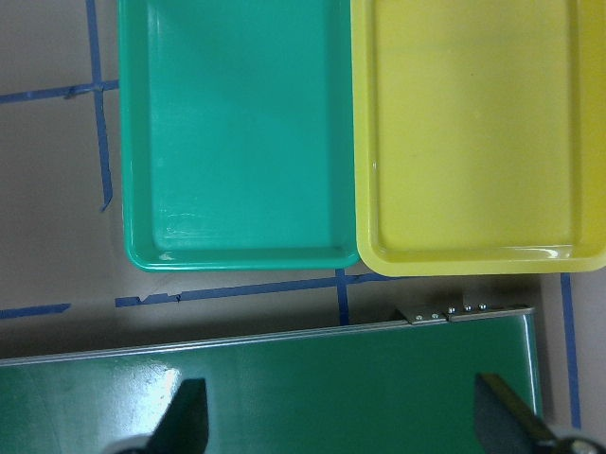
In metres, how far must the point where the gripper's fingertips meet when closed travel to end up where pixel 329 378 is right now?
0.260

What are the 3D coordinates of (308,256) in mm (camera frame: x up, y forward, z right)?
(-31, 456, 3)

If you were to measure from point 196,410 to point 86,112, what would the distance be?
1.458 feet

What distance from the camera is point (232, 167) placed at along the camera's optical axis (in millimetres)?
473

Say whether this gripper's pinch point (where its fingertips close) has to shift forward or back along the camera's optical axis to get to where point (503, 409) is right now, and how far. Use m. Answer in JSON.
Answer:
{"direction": "back", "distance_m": 0.037}

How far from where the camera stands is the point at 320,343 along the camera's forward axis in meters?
0.406

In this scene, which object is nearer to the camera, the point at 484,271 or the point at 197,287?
the point at 484,271

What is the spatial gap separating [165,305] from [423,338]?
10.81 inches

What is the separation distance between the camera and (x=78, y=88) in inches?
18.94

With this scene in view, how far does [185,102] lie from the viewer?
0.474m

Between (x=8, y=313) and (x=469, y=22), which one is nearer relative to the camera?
(x=469, y=22)

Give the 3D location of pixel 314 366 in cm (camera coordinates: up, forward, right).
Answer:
(-12.9, 40.7, 0.9)

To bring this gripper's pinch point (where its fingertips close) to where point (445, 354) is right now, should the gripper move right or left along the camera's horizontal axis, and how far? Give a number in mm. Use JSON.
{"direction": "right", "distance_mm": 117}

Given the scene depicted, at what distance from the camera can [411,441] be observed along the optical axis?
404 mm

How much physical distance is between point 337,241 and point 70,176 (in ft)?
0.990

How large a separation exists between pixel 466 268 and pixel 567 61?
0.242m

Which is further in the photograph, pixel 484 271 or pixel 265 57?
pixel 265 57

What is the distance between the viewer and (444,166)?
465mm

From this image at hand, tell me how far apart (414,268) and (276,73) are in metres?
0.250

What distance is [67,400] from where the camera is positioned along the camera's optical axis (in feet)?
1.365

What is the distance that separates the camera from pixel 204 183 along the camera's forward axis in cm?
47.5

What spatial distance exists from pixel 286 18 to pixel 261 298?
0.989 feet

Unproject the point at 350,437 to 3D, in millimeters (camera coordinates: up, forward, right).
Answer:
(-195, 407, 42)

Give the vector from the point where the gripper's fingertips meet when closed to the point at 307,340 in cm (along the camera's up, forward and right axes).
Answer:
(-4.8, 24.7, -1.0)

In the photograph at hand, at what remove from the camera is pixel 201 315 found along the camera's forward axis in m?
0.482
